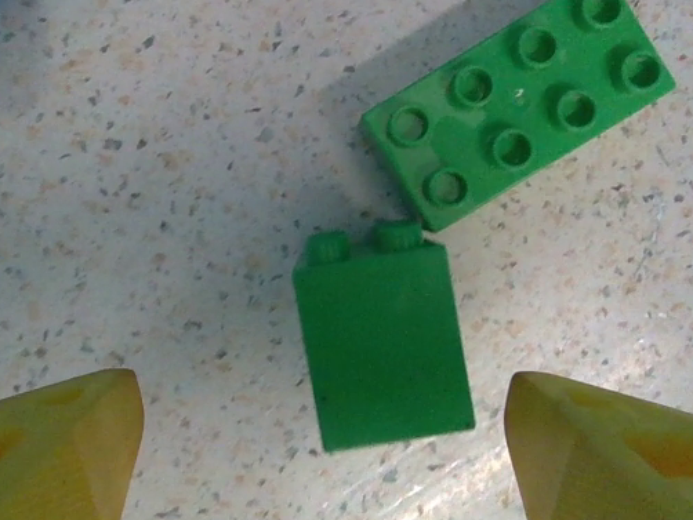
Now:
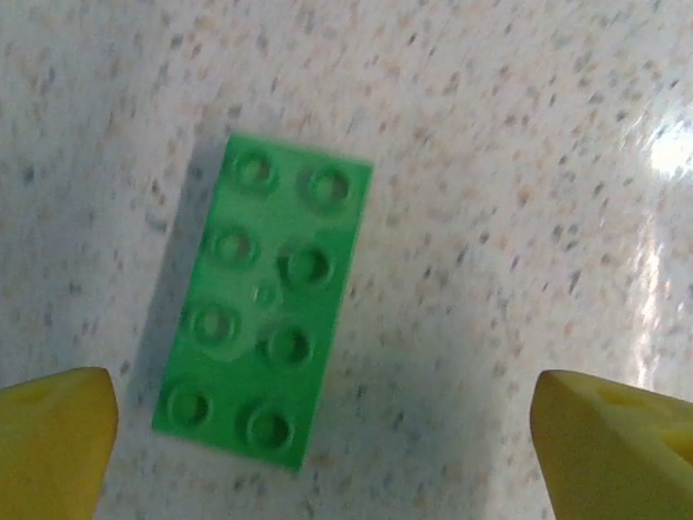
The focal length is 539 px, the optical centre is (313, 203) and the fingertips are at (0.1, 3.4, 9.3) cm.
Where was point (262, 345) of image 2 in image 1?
[492, 132]
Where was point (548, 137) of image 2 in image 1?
out of view
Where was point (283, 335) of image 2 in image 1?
[512, 138]
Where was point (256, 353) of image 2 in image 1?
[480, 135]
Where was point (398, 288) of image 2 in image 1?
[588, 181]
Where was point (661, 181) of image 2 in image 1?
out of view
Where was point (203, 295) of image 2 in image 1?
[477, 60]
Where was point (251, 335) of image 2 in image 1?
[489, 119]
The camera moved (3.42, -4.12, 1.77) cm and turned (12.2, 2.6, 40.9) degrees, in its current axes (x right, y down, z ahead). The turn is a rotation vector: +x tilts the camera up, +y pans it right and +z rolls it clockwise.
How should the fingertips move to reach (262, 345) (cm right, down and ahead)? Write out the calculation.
Same point in image 1: (492, 132)
Lens distortion: small
Corrected for the turn = (492, 132) rotated by (-12.2, -2.6, -40.9) degrees = (415, 150)
Disparity in y = 150 - 345 = -195 px
Pixels from centre = 150 - 203 = -53 px
Depth = (focal length * move down - pixels from centre * move ahead) / disparity = (539 * (-4.12) - (-53) * 1.77) / (-195) = (-2220.68 - (-93.81)) / (-195) = -2126.87 / (-195) = 10.9 cm
Right of the camera = (x - centre x) * depth / focal length = (262 - 313) * 10.9 / 539 = -1.0 cm
Down from the camera = (y - centre y) * depth / focal length = (345 - 203) * 10.9 / 539 = 2.9 cm
From the fingertips = (right, down, depth) - fingertips = (-1.0, 2.9, 10.9) - (0.1, 3.4, 9.3) = (-1.1, -0.5, 1.6) cm
Between the fingers? no
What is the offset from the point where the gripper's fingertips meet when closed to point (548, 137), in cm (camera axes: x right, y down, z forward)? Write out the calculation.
Same point in image 1: out of view, so can't triangulate
Depth ≈ 12.9 cm
Right of the camera = (x - centre x) * depth / focal length = (548 - 313) * 12.9 / 539 = 5.6 cm
Down from the camera = (y - centre y) * depth / focal length = (137 - 203) * 12.9 / 539 = -1.6 cm
From the fingertips = (right, down, depth) - fingertips = (5.6, -1.6, 12.9) - (0.1, 3.4, 9.3) = (5.5, -5.0, 3.6) cm
Between the fingers? no
